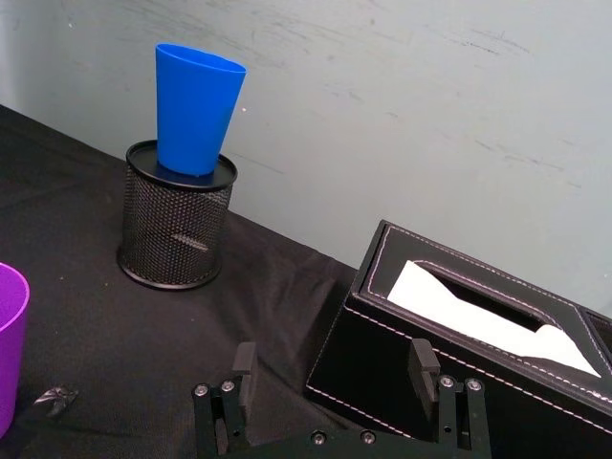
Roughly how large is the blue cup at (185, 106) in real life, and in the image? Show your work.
Actual size ≈ 9.4 cm
Edge pixels: (166, 166), (203, 52)
Size in pixels = √((203 − 166)² + (166 − 52)²) = 120 px
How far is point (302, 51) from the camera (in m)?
0.643
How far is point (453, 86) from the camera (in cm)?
59.5
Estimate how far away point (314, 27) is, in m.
0.623
